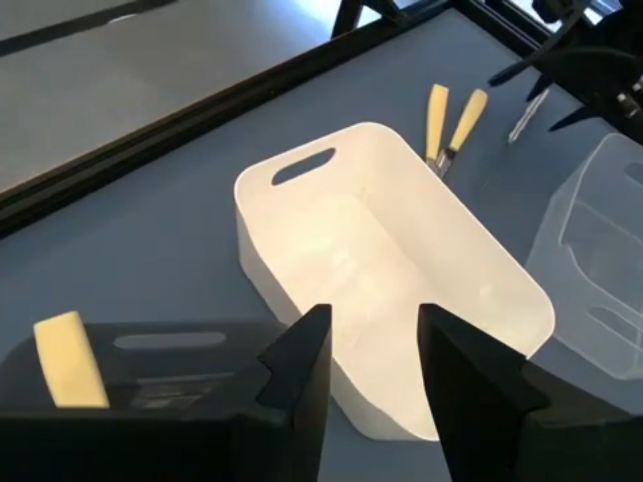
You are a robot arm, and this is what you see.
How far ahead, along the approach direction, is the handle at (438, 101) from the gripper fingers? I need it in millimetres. 403 mm
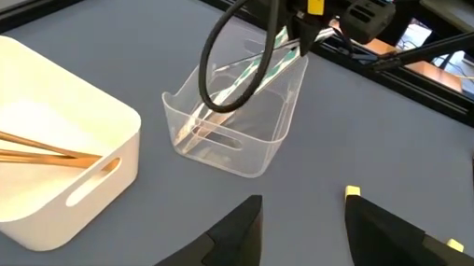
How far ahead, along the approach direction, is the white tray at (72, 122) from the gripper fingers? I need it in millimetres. 240 mm
